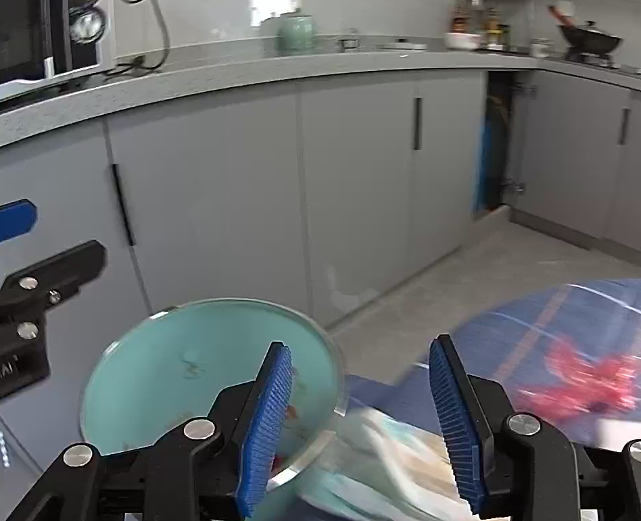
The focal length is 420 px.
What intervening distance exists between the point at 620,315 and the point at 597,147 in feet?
4.747

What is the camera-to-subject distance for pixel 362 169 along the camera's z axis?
3.325ft

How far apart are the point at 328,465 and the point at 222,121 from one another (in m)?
0.653

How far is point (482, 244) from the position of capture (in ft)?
5.468

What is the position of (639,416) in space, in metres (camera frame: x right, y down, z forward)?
(0.229, 0.118, 0.223)

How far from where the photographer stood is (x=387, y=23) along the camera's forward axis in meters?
1.603

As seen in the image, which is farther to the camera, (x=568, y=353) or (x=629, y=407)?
(x=568, y=353)

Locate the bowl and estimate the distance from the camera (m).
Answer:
(199,370), 0.424 m

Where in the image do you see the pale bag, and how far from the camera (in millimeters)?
[409,478], 170 millimeters

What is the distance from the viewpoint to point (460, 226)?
147.8cm

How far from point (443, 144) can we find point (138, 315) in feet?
3.197

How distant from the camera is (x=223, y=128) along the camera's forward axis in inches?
28.54

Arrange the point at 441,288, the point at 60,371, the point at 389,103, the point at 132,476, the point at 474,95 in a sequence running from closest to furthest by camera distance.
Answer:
the point at 132,476 → the point at 60,371 → the point at 389,103 → the point at 474,95 → the point at 441,288

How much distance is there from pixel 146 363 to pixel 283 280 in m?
0.611

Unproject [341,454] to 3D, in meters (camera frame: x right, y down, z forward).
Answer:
(0.010, 0.105, 0.210)

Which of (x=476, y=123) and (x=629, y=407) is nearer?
(x=629, y=407)

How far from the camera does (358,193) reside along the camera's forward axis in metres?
1.040

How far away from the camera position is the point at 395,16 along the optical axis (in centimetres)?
161.1

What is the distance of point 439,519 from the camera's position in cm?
15.5
